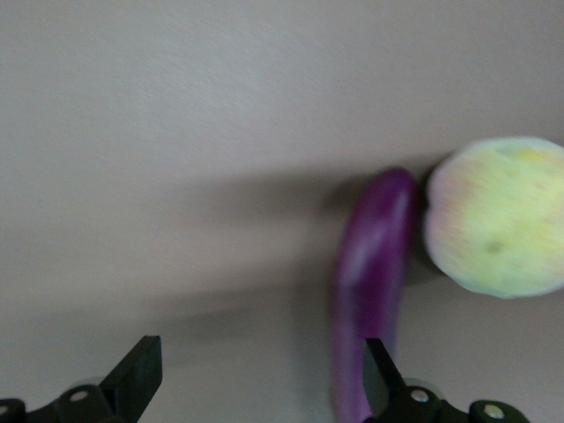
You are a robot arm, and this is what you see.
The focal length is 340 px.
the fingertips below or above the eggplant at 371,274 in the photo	below
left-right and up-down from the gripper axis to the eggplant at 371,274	right: 5.7cm; up: 2.9cm
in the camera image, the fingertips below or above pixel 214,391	above
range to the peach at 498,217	15.2cm
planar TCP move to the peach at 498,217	right: 10.6cm; up: 6.2cm
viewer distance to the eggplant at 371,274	18.3cm
